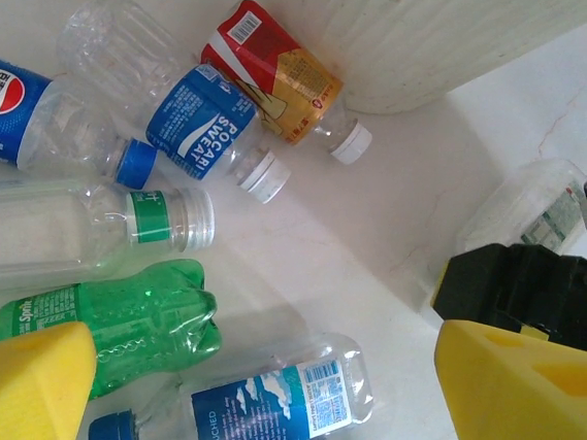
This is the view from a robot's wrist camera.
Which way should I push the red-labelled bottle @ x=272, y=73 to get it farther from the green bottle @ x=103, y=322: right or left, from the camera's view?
right
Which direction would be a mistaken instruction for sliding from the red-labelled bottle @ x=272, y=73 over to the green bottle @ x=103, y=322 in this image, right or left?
right
